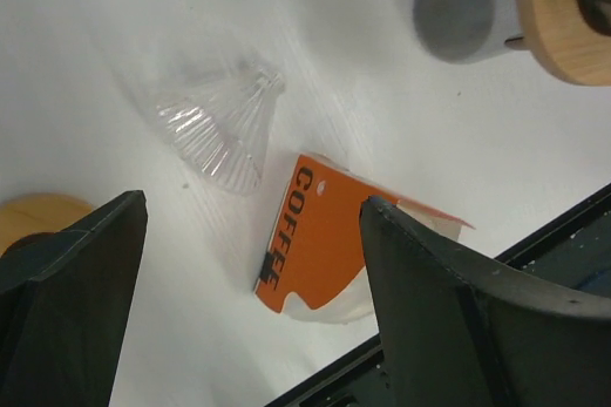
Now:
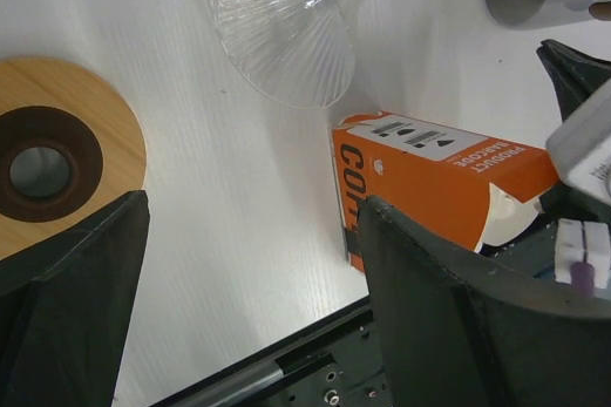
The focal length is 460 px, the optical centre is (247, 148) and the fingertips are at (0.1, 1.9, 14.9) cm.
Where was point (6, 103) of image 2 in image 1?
[11, 237]
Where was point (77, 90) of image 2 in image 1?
[61, 214]
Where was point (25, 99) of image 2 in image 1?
[24, 230]
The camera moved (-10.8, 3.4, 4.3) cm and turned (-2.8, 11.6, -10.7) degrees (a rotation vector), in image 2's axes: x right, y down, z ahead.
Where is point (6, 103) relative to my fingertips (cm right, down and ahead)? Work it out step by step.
Match in image 1: (11, 237)
Lens distortion: small
Corrected for the turn = (11, 237) rotated by (2.8, -11.6, 10.7) degrees = (-133, 164)
Parallax in x = -133 - 6 = -139 px
Pixels from centre = -133 - 247 = -380 px
Depth = (focal length * move right - pixels from centre * move ahead) / parallax = (460 * (-10.8) - (-380) * 4.3) / (-139) = (-4968 - (-1634)) / (-139) = -3334 / (-139) = 24.0 cm
Right of the camera = (x - centre x) * depth / focal length = (6 - 247) * 24.0 / 460 = -12.6 cm
Down from the camera = (y - centre y) * depth / focal length = (103 - 148) * 24.0 / 460 = -2.3 cm
From the fingertips = (right, down, depth) - fingertips = (-12.6, -2.3, 24.0) - (0.1, 1.9, 14.9) = (-12.7, -4.2, 9.1) cm
Between the fingers? no
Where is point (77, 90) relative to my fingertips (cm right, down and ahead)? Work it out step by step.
Match in image 1: (61, 214)
Lens distortion: small
Corrected for the turn = (61, 214) rotated by (2.8, -11.6, 10.7) degrees = (-66, 149)
Parallax in x = -66 - 77 = -143 px
Pixels from centre = -66 - 247 = -313 px
Depth = (focal length * move right - pixels from centre * move ahead) / parallax = (460 * (-10.8) - (-313) * 4.3) / (-143) = (-4968 - (-1345.9)) / (-143) = -3622.1 / (-143) = 25.3 cm
Right of the camera = (x - centre x) * depth / focal length = (77 - 247) * 25.3 / 460 = -9.3 cm
Down from the camera = (y - centre y) * depth / focal length = (90 - 148) * 25.3 / 460 = -3.2 cm
From the fingertips = (right, down, depth) - fingertips = (-9.3, -3.2, 25.3) - (0.1, 1.9, 14.9) = (-9.4, -5.1, 10.4) cm
Between the fingers? no
